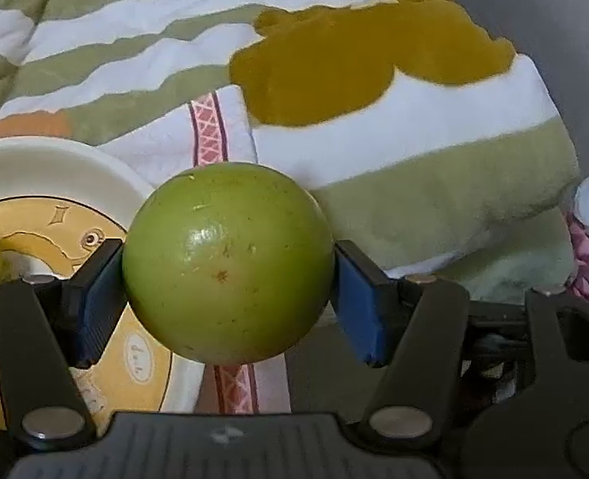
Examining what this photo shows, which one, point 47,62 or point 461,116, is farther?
point 47,62

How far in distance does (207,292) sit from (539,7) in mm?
737

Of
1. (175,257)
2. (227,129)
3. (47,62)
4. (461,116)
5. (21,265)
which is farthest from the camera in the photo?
(47,62)

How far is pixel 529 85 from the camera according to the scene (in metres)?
0.403

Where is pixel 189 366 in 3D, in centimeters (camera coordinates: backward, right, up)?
(-21.3, -3.7, -4.8)

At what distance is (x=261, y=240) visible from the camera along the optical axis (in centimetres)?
11.9

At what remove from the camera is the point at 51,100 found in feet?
1.751

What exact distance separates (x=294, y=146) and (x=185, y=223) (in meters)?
0.311

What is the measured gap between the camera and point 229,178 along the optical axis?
126 mm

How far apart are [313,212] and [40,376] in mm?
74

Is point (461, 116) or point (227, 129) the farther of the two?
point (461, 116)

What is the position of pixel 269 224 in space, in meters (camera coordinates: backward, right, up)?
(-0.121, -0.005, 0.003)

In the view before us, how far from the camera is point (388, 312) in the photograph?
0.107m

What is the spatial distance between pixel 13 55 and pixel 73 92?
0.439ft

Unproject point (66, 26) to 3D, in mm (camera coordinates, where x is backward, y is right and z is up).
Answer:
(-619, -263, 241)

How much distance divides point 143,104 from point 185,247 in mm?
398

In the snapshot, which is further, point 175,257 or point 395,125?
point 395,125

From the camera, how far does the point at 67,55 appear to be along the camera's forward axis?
0.590 m

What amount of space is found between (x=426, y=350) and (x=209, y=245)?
0.171 feet

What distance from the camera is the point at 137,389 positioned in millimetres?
236

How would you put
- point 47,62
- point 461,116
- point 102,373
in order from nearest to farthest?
1. point 102,373
2. point 461,116
3. point 47,62

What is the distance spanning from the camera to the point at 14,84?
1.897ft

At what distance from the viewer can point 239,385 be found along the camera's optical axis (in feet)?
0.765
